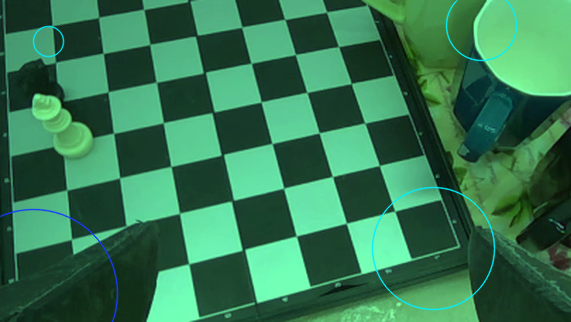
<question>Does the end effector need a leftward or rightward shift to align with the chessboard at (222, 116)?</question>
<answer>Left</answer>
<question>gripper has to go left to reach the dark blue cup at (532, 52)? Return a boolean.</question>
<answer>False</answer>
